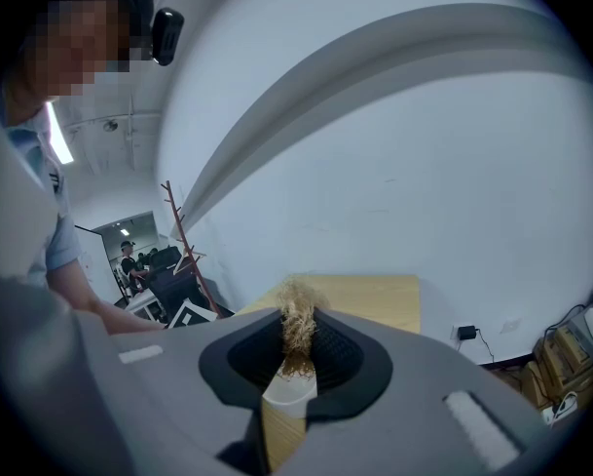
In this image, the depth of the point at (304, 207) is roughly 61 centimeters.
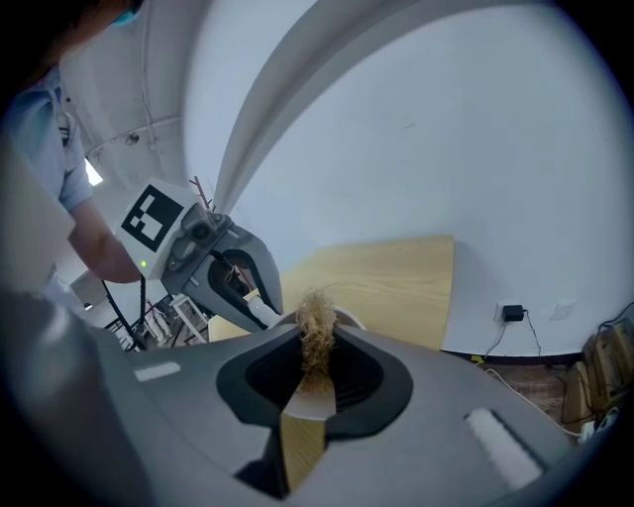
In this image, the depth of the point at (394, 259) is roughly 37 centimeters.
